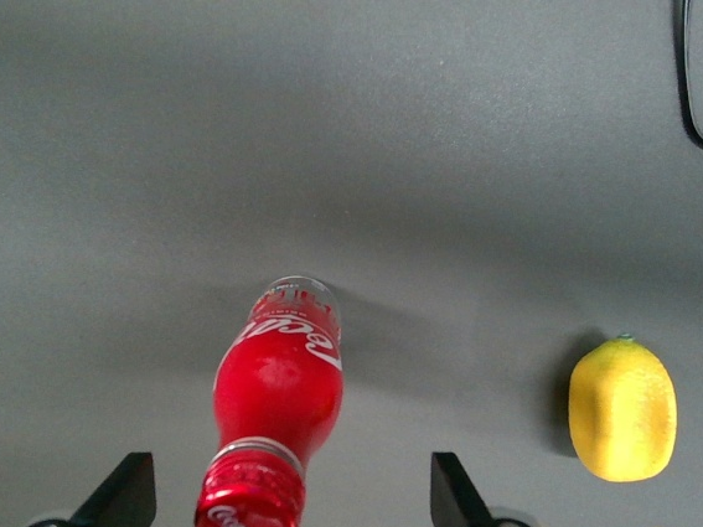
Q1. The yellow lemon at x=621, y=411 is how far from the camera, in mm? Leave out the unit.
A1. 255

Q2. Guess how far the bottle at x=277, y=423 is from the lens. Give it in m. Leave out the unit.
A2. 0.15

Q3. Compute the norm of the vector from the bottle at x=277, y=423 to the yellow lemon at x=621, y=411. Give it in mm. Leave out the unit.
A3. 207

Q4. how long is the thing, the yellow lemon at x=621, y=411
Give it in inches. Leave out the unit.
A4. 3

